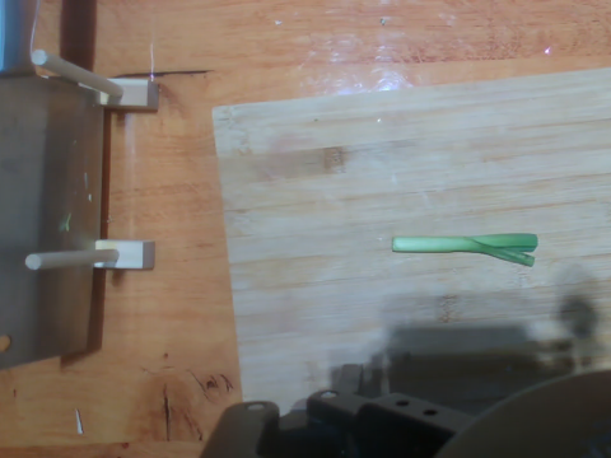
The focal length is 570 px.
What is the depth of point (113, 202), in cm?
42.6
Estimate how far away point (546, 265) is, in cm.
40.7
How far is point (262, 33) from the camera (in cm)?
42.2
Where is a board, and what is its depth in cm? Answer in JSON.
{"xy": [545, 154], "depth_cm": 40.7}
